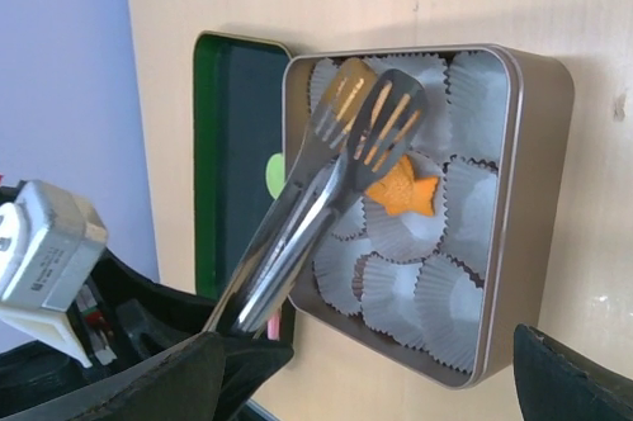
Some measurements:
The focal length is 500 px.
Is the orange fish cookie left or right of the robot hand? right
How much more forward travel do the fingers need to be level with the orange fish cookie in metres? around 0.167 metres
